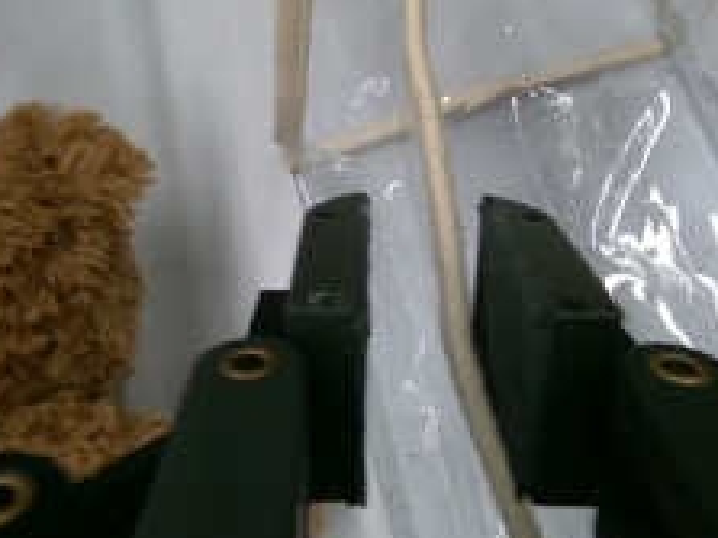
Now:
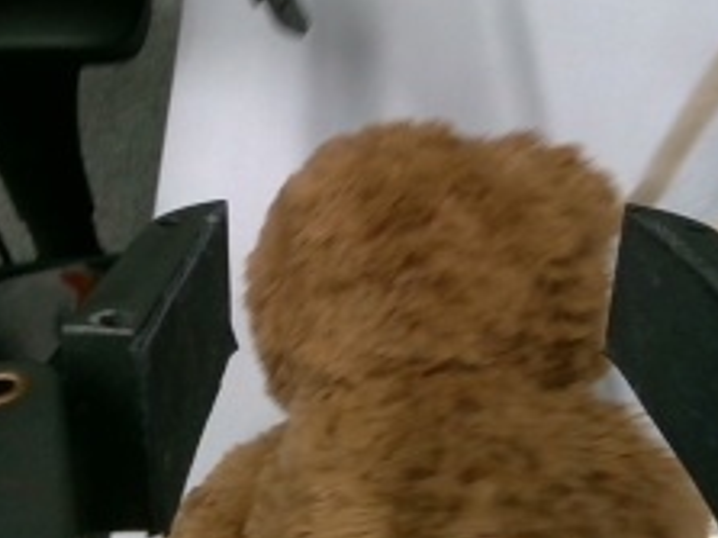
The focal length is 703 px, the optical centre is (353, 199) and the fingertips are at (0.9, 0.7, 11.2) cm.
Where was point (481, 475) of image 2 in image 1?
out of view
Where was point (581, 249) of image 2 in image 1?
[39, 248]
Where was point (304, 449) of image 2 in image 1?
out of view
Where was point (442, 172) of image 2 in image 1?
out of view
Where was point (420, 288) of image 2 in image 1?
out of view
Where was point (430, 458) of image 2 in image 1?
out of view
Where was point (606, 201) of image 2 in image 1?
[115, 173]
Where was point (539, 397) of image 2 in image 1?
out of view
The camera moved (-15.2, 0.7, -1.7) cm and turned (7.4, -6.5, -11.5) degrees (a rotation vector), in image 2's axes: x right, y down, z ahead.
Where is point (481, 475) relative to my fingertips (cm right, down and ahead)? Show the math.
Match in image 1: out of view, so can't triangulate
Estimated depth: about 19.0 cm
Right of the camera = (x - centre x) * depth / focal length = (481 - 353) * 19.0 / 703 = 3.5 cm
Down from the camera = (y - centre y) * depth / focal length = (475 - 199) * 19.0 / 703 = 7.5 cm
Offset = (right, down, depth) - fingertips = (3.5, 7.5, 19.0) - (0.9, 0.7, 11.2) = (2.6, 6.8, 7.8) cm
Is that point where the fingertips would close? no
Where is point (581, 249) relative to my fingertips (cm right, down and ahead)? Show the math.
Match in image 1: (39, 248)
Lens distortion: small
Without the rotation = (39, 248) rotated by (-7.4, 6.5, 11.5) degrees = (115, 282)
Disparity in x = 115 - 581 = -466 px
Pixels from centre = 115 - 353 = -238 px
Depth = (focal length * move right - pixels from centre * move ahead) / disparity = (703 * (-15.2) - (-238) * (-1.7)) / (-466) = (-10685.6 - 404.6) / (-466) = -11090.2 / (-466) = 23.8 cm
Right of the camera = (x - centre x) * depth / focal length = (581 - 353) * 23.8 / 703 = 7.7 cm
Down from the camera = (y - centre y) * depth / focal length = (249 - 199) * 23.8 / 703 = 1.7 cm
Offset = (right, down, depth) - fingertips = (7.7, 1.7, 23.8) - (0.9, 0.7, 11.2) = (6.8, 1.0, 12.6) cm
Is that point where the fingertips would close? no
